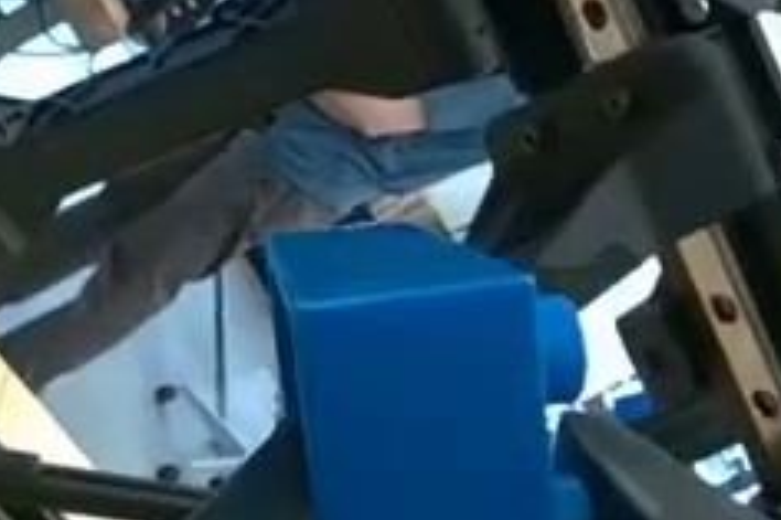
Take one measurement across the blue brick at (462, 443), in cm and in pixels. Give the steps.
True size ≈ 2.0 cm
Edge pixels: (304, 467), (550, 430)
Apparent size = √((550 - 304)² + (467 - 430)²) = 249 px
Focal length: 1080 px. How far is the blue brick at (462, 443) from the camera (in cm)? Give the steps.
Depth = focal length · true size / apparent size = 1080 · 2.0 / 249 = 8.7 cm
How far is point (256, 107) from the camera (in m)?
0.479
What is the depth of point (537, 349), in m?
0.088
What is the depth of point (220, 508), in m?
0.083
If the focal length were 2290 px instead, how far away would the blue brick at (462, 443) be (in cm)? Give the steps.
Depth = focal length · true size / apparent size = 2290 · 2.0 / 249 = 18.4 cm
